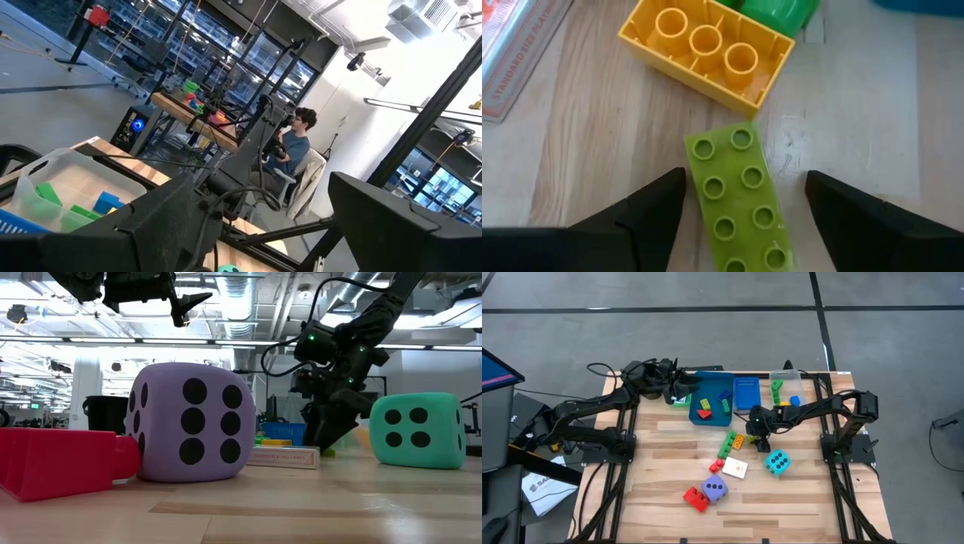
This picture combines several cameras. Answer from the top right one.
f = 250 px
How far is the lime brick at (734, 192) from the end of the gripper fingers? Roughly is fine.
That's about 1 in.
